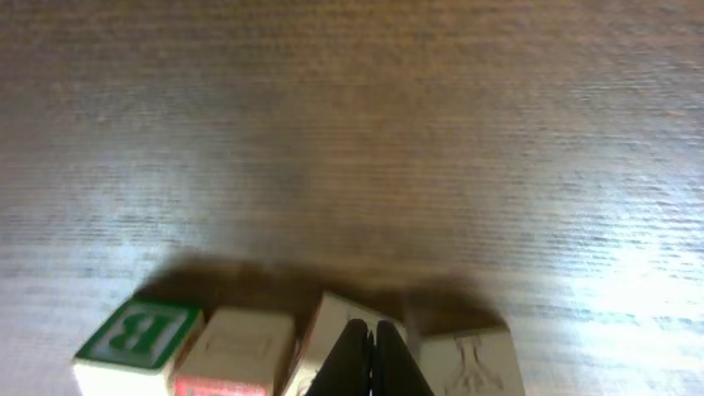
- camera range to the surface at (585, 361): 13.5cm
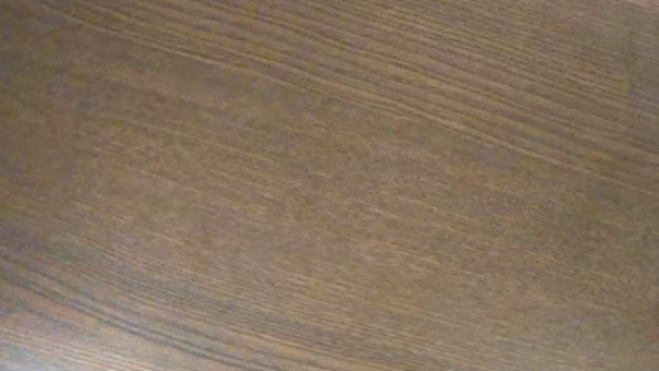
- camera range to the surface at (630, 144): 32.4cm
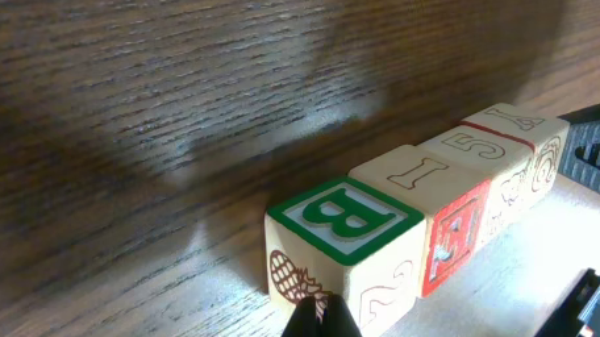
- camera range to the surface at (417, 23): 12.2cm
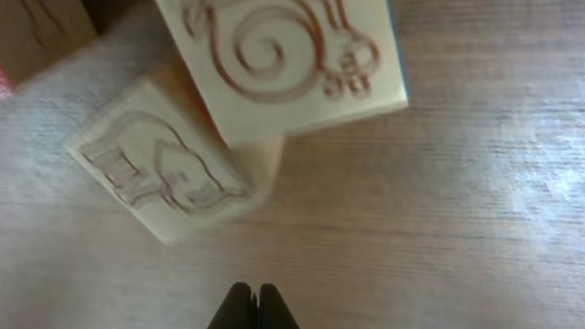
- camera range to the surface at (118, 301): 15.5cm
